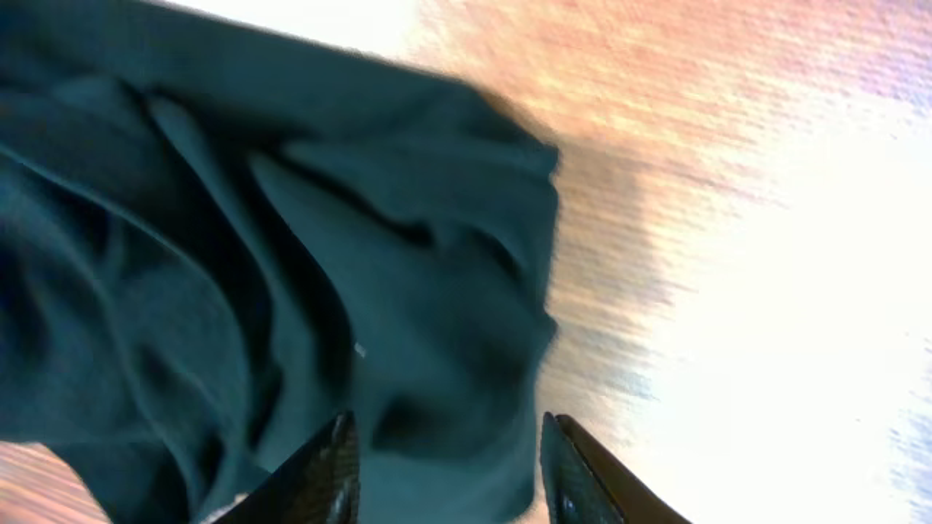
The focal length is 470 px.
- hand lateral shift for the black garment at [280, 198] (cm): left: 5.3
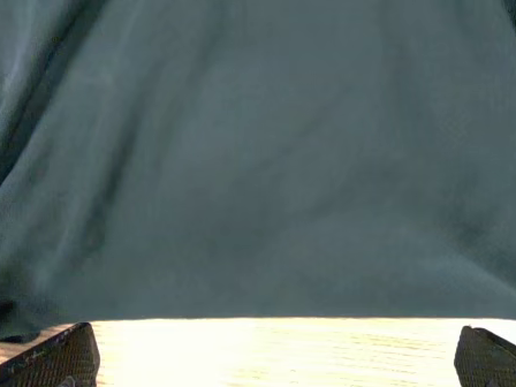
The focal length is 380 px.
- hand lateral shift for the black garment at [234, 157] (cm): left: 3.5
